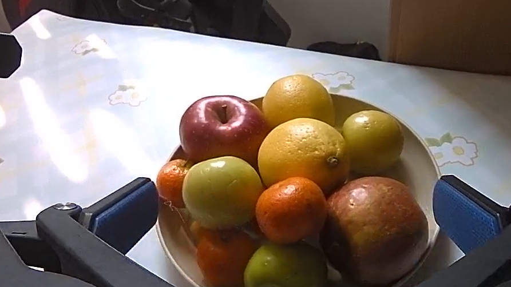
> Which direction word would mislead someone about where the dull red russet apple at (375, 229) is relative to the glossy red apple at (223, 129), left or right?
left
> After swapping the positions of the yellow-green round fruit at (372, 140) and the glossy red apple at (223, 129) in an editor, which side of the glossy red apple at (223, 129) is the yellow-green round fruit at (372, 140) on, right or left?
left
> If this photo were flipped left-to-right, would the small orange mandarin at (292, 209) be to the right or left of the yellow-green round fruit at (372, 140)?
right
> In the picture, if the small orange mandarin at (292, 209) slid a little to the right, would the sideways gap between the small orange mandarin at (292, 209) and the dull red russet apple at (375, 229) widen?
no
